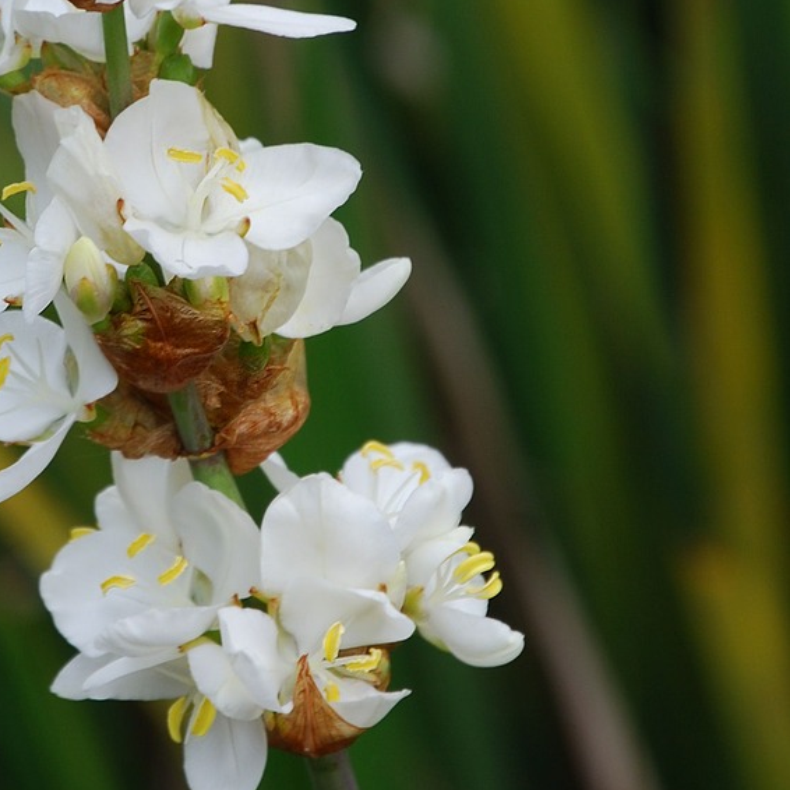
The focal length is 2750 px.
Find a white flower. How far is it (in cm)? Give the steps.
Pixel: (215, 184)
Opposite edges: (105, 157), (338, 204)
Span in the image = sqrt((338 - 105)^2 + (204 - 157)^2) = 238 px
Real span ≈ 2.6 cm
Distance from the camera = focal length * real span / span in the image = 2750 * 2.6 / 238 = 30.0 cm
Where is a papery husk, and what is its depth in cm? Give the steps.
Pixel: (257, 402)
Opposite edges: (228, 462), (286, 342)
Span in the image = sqrt((286 - 228)^2 + (462 - 342)^2) = 133 px
Real span ≈ 1.5 cm
Distance from the camera = focal length * real span / span in the image = 2750 * 1.5 / 133 = 31.0 cm
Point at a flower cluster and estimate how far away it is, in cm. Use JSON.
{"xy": [152, 197], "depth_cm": 29.7}
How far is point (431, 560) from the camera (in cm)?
31.8
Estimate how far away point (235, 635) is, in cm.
30.0
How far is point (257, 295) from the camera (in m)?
0.30
